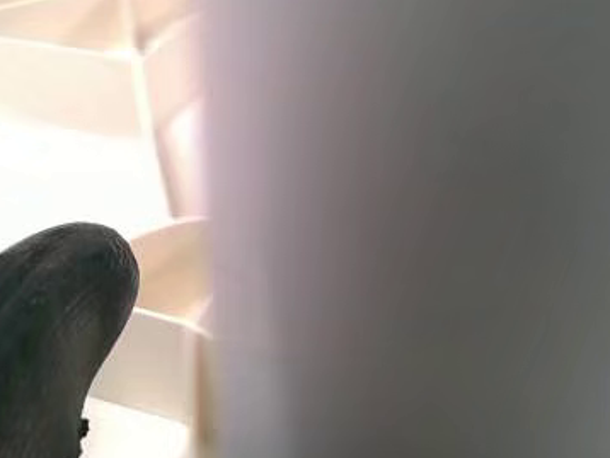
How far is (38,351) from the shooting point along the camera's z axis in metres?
0.070

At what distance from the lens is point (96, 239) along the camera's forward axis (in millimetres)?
91

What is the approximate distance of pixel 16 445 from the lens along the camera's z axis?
0.220 feet

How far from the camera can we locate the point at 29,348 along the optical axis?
0.068m

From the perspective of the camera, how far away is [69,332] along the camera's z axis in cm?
7.9
